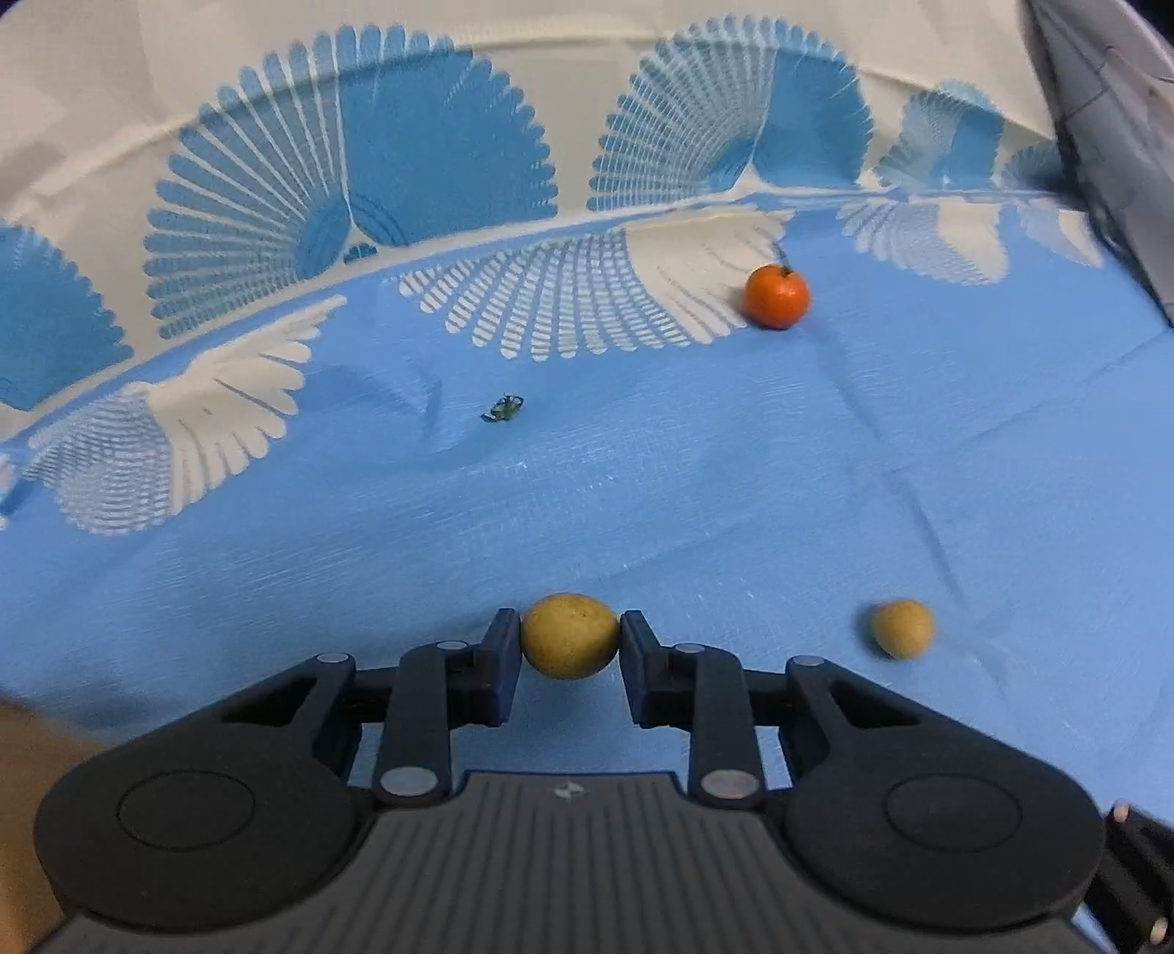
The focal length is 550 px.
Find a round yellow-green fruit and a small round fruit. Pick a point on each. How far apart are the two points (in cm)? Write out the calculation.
Round yellow-green fruit: at (569, 630), depth ≈ 14.0 cm
Small round fruit: at (776, 296), depth ≈ 26.9 cm
Gap in the image plane ≈ 18.1 cm
Depth gap = 26.9 − 14.0 = 12.9 cm
Straight-line distance = √(gap in the image plane² + depth gap²) = √(18.1² + 12.9²) = 22.2 cm
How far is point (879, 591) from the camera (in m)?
0.203
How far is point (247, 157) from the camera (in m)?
0.224
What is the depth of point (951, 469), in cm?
23.4
